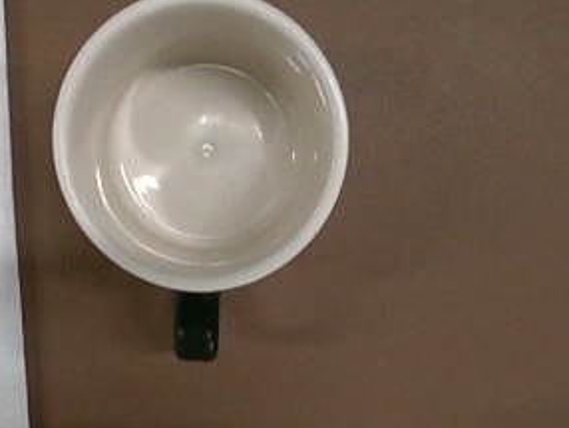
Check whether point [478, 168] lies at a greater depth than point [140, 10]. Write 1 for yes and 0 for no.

1

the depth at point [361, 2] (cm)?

33.8 cm.

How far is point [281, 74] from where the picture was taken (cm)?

30.2 cm.

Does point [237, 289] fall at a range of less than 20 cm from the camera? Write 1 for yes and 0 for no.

0

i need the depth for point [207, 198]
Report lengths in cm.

33.7 cm.

